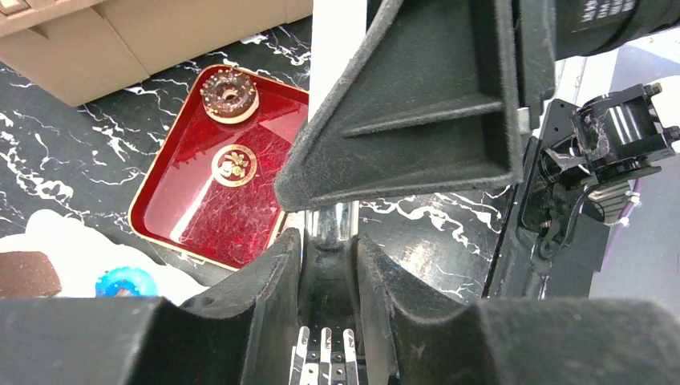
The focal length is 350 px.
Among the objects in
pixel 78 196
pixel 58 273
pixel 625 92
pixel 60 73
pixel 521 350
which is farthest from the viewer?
pixel 78 196

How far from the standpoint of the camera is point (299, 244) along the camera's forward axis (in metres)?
0.126

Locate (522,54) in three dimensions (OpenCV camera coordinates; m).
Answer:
(0.060, -0.045, 0.110)

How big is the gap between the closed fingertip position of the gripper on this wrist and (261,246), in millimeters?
275

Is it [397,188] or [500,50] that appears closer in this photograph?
[500,50]

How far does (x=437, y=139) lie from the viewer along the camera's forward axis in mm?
115

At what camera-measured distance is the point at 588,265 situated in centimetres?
43.1

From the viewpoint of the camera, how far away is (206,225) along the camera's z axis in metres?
0.411

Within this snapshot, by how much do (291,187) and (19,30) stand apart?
1.114 feet

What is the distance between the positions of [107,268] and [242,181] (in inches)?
6.87

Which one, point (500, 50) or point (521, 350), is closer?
point (521, 350)

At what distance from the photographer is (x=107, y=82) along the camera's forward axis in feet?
1.383

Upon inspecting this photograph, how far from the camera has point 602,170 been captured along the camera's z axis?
359 millimetres

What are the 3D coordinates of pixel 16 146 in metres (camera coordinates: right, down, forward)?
(-0.394, -0.061, 0.425)

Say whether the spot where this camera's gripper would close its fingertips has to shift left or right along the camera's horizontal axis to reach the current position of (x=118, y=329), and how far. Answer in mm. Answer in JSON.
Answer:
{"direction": "left", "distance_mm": 18}

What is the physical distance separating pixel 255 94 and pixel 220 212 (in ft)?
0.506

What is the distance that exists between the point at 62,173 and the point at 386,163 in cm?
46.2

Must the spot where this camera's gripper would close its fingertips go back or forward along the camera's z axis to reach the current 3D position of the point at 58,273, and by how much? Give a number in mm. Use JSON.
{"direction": "forward", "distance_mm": 112}

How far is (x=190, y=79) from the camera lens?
46.5 cm

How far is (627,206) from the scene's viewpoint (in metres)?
0.454

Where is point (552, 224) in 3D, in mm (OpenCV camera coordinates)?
(275, 36, 431)

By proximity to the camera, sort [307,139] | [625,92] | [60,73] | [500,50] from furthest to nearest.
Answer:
1. [60,73]
2. [625,92]
3. [307,139]
4. [500,50]

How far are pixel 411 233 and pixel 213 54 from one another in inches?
14.18

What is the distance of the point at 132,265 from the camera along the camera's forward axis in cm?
37.5

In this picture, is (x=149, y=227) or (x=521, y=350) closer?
(x=521, y=350)

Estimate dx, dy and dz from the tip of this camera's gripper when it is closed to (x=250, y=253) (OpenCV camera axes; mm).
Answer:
(-95, 49, 257)
